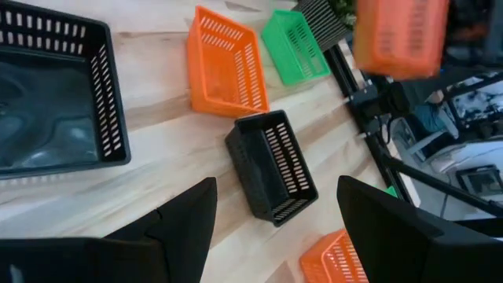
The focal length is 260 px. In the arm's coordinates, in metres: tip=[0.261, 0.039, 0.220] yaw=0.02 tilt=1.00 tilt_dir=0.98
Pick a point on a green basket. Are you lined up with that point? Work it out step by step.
Green basket: at (288, 49)
Where the gripper would land, going straight down: (118, 227)
Gap right in the picture ≈ 0.227 m
Gap up in the picture ≈ 0.347 m
Picture right, in the arm's axes = (cos(yaw), sin(yaw)) = (cos(0.02), sin(0.02)) = (1.000, 0.020)
Picture up, in the arm's axes = (-sin(yaw), cos(yaw)) = (-0.020, 1.000)
Move = gap right · picture right + gap up · picture up = 0.227 · (1.000, 0.020) + 0.347 · (-0.020, 1.000) = (0.220, 0.352) m
Target = tip + move = (0.261, 0.039) + (0.220, 0.352) = (0.481, 0.391) m
Length of the move = √(0.220² + 0.352²) = 0.415 m
Lined up (within 0.02 m)? 0.415 ≥ 0.02, so no
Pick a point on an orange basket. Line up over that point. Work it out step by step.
Orange basket: at (225, 73)
Where the gripper would land, going straight down: (118, 227)
Gap right in the picture ≈ 0.117 m
Gap up in the picture ≈ 0.261 m
Picture right, in the arm's axes = (cos(yaw), sin(yaw)) = (cos(0.02), sin(0.02)) = (1.000, 0.020)
Picture up, in the arm's axes = (-sin(yaw), cos(yaw)) = (-0.020, 1.000)
Move = gap right · picture right + gap up · picture up = 0.117 · (1.000, 0.020) + 0.261 · (-0.020, 1.000) = (0.112, 0.263) m
Target = tip + move = (0.261, 0.039) + (0.112, 0.263) = (0.373, 0.302) m
Length of the move = √(0.112² + 0.263²) = 0.286 m
Lined up before the move (within 0.02 m)? 0.286 ≥ 0.02, so no
